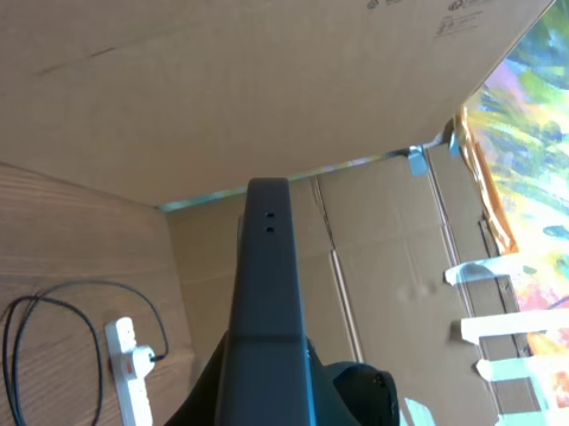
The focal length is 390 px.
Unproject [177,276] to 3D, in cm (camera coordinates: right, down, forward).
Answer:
(-30.1, 17.8, 107.2)

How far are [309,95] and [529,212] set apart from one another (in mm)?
758

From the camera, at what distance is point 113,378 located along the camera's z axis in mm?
656

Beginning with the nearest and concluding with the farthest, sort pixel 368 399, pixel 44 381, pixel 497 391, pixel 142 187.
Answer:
pixel 368 399
pixel 44 381
pixel 142 187
pixel 497 391

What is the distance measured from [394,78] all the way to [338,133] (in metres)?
0.210

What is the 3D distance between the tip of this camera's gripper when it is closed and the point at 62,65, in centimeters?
38.2

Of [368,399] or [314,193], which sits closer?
[368,399]

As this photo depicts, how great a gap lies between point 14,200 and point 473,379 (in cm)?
106.7

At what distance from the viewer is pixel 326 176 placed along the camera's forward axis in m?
1.068

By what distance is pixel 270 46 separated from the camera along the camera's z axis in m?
0.421

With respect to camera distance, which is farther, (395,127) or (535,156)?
(535,156)

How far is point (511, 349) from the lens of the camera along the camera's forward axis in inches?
38.54

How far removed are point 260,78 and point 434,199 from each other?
0.707 m

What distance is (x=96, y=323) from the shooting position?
0.649 meters

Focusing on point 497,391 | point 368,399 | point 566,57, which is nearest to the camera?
point 368,399

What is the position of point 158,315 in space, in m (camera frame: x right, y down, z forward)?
(-0.295, 0.240, 0.890)

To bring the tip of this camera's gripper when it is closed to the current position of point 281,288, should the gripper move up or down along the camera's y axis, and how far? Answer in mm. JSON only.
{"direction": "up", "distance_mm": 17}

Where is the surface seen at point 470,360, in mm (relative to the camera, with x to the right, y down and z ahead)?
(471, 376, 988)

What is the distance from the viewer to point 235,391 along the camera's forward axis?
0.208 ft

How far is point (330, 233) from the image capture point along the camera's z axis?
105.5cm

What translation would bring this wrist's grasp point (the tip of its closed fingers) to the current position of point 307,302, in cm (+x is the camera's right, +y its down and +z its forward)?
(6.6, 20.8, 95.1)

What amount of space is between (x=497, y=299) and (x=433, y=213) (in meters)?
0.270

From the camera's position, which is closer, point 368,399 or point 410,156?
point 368,399

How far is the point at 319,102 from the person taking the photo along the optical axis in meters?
0.606

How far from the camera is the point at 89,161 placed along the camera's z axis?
604mm

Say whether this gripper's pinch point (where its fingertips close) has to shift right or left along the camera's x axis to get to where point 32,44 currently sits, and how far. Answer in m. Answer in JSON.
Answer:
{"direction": "left", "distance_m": 0.215}

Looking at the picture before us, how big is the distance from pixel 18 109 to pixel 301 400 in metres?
0.481
